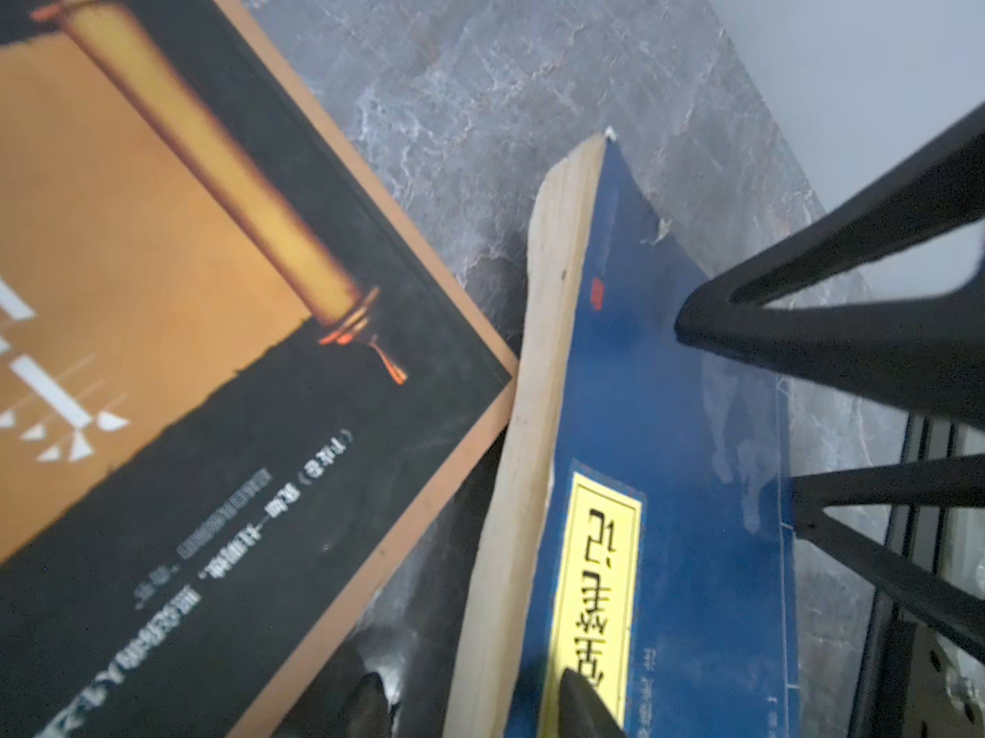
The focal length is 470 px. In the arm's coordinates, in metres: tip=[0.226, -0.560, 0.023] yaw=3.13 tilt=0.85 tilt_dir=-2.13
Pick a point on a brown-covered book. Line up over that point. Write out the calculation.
Brown-covered book: at (160, 376)
Where the gripper would land: (471, 696)
Offset right in the picture: about -0.059 m
Offset up in the picture: about 0.052 m
Picture right, in the arm's axes = (cos(yaw), sin(yaw)) = (cos(3.13), sin(3.13)) = (-1.000, 0.012)
Picture up, in the arm's axes = (-sin(yaw), cos(yaw)) = (-0.012, -1.000)
Move = offset right * picture right + offset up * picture up = -0.059 * (-1.000, 0.012) + 0.052 * (-0.012, -1.000) = (0.058, -0.053) m
New position = tip + move = (0.226, -0.560) + (0.058, -0.053) = (0.284, -0.613) m
Distance to move = sqrt(0.058^2 + (-0.053)^2) = 0.079 m
Already lined up (within 0.02 m)? 0.079 >= 0.02, so no
